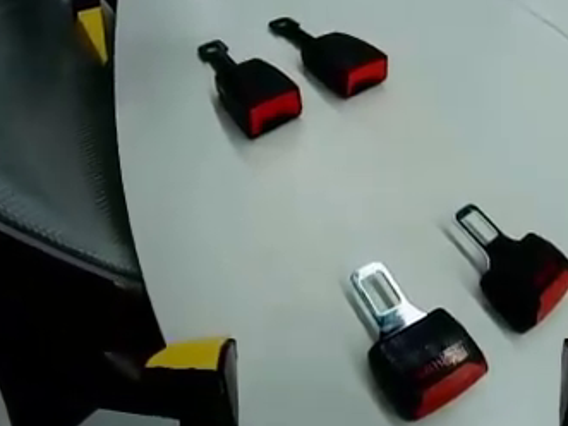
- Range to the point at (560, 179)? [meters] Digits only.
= 0.243
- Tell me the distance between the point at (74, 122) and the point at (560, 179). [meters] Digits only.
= 0.460
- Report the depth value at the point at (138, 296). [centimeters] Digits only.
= 22.0
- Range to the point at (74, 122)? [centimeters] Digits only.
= 31.6
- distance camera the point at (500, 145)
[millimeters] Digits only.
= 269
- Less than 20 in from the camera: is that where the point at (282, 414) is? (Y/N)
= Y.
